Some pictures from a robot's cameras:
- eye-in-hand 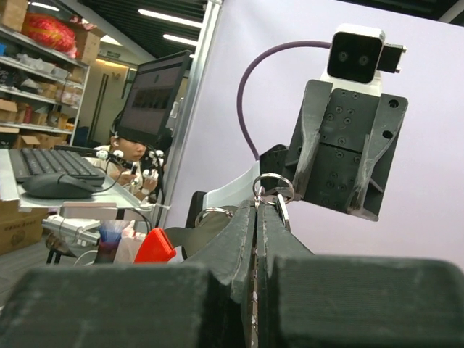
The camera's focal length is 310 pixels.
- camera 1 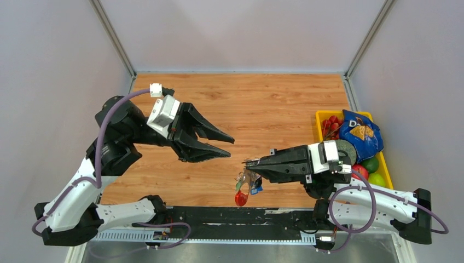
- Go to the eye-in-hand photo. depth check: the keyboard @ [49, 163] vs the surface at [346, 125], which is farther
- The keyboard @ [49, 163]
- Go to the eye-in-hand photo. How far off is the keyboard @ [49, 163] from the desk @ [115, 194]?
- 17.8 cm
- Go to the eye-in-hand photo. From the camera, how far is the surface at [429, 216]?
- 70.0 cm
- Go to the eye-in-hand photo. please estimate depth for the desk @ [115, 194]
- 60.6 cm
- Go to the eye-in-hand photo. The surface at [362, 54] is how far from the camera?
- 25.9 cm
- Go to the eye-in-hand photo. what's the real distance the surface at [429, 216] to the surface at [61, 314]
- 83.1 cm
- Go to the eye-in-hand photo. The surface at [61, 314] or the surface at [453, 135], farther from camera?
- The surface at [453, 135]
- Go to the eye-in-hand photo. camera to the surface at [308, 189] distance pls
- 25.5 cm
